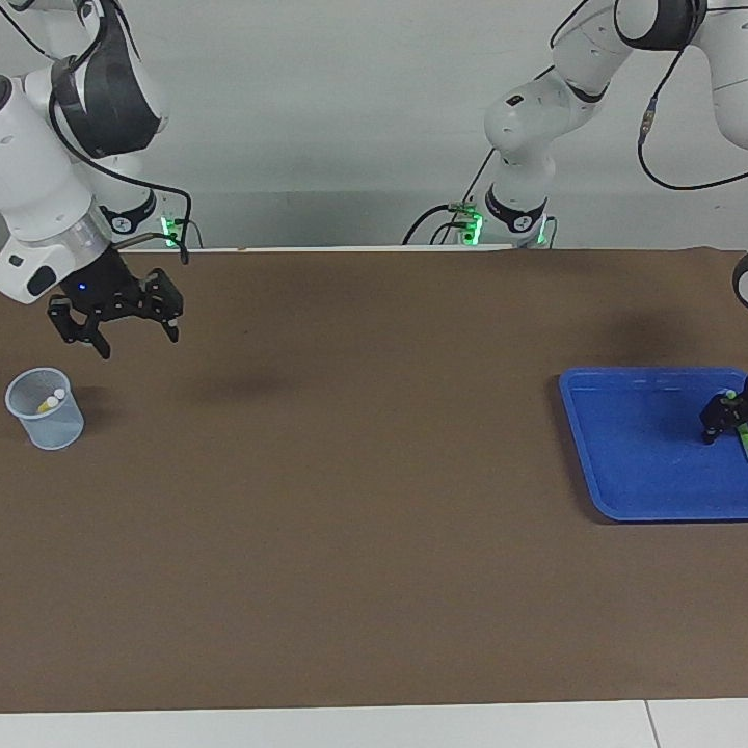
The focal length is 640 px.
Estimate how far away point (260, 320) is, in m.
1.139
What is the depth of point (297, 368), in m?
1.078
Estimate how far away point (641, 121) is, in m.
1.782
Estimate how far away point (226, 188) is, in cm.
189.1
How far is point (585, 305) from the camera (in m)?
1.168
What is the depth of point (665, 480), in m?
0.967
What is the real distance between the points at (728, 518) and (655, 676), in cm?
26.9
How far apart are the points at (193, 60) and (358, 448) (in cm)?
112.1
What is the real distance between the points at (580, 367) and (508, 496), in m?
0.269
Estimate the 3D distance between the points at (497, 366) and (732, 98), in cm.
49.1
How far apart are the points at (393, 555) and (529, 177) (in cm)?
77.4
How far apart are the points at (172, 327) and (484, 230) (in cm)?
82.0
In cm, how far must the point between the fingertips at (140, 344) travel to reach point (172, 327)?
5.8
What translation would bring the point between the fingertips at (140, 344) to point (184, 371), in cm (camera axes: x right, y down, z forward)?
0.1, 3.4, 24.8
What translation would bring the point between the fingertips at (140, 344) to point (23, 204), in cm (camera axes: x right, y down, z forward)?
-4.2, -12.0, -23.0
